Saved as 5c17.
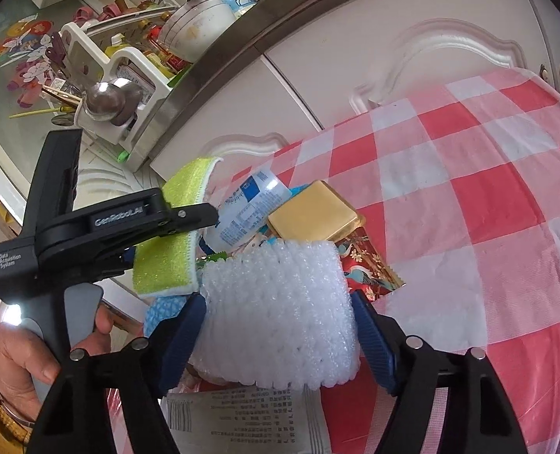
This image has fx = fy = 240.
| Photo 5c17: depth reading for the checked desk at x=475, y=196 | 11 cm |
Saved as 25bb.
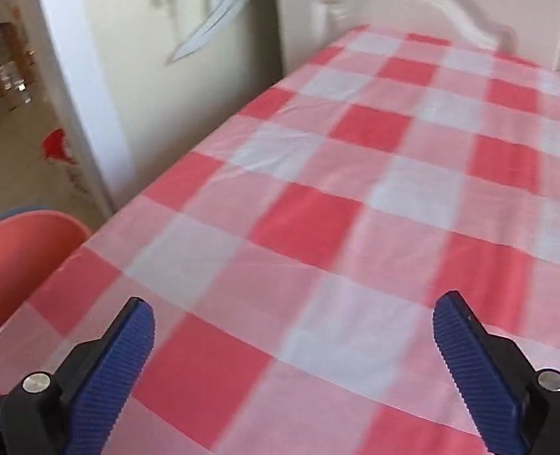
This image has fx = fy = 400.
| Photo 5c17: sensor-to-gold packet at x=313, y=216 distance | 18 cm |
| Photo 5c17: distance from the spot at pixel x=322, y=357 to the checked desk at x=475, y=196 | 13 cm |
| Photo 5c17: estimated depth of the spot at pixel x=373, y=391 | 9 cm |
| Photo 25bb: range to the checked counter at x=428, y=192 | 25 cm |
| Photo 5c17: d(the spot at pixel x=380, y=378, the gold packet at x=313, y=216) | 13 cm |
